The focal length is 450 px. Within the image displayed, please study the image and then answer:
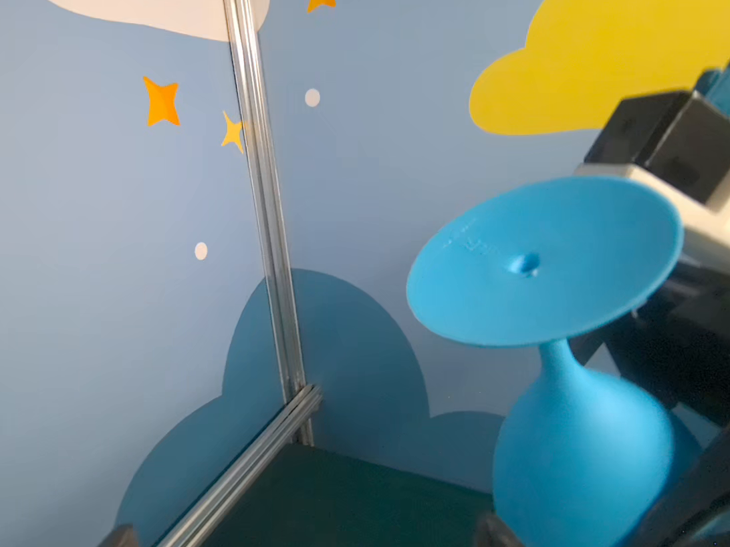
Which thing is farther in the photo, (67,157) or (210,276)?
(210,276)

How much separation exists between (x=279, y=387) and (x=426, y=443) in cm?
28.1

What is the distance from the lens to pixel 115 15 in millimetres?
483

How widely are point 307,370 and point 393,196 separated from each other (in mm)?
359

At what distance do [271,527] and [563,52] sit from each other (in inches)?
28.34

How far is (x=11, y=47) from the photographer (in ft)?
1.246

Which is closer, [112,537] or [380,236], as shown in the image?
[112,537]

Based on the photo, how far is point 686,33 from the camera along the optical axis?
0.532 metres

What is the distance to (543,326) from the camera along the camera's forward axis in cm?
12.7

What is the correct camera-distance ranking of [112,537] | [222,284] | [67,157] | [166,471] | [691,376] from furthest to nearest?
[222,284] > [166,471] > [67,157] > [691,376] > [112,537]

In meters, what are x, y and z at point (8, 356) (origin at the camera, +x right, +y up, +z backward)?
(-0.342, -0.075, -0.387)

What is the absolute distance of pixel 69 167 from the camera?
43.6 cm

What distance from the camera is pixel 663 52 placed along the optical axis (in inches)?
21.36

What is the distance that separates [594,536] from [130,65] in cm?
58.2

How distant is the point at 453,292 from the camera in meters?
0.150

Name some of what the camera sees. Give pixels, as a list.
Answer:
- wine glass (569, 446)

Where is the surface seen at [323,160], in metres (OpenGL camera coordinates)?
(-0.071, 0.163, -0.712)

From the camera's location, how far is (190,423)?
622 mm
